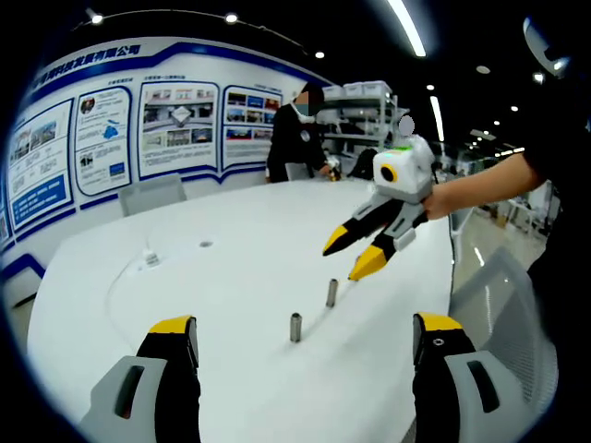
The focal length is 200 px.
Work out how much farther the surface at (206, 244) lies from the camera than the surface at (213, 355) does. No need to be exact. Write numbers in words.
=> thirty centimetres
what is distance of the surface at (291, 257) to the camera
No need to be exact. Write numbers in words.
=> forty-eight centimetres
I need to know: is the surface at (412, 229) over 30 centimetres from the camera? Reply YES or NO.
=> NO
